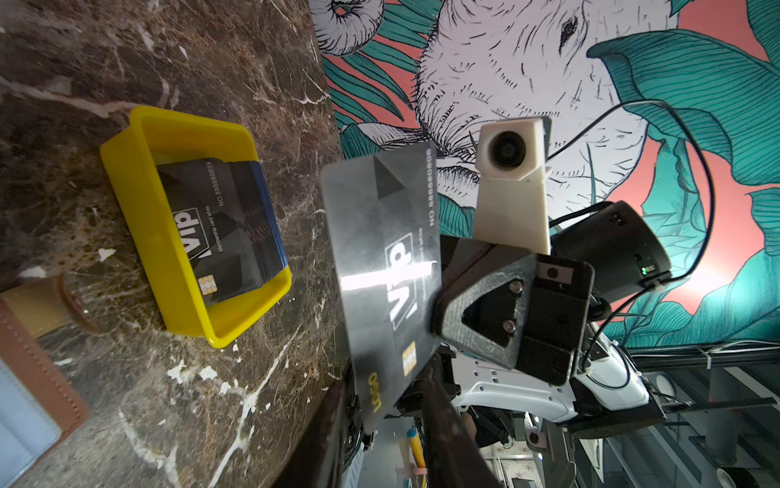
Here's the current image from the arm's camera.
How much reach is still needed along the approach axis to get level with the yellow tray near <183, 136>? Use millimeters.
125 mm
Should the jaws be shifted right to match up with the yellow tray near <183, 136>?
no
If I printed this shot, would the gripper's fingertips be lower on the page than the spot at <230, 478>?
no
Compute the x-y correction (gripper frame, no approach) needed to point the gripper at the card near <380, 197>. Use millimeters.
right by 1 mm and up by 60 mm
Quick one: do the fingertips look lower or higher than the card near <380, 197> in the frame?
lower
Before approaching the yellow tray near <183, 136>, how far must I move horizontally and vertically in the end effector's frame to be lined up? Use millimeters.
left by 126 mm and up by 62 mm
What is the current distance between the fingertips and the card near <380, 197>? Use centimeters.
6.3 cm
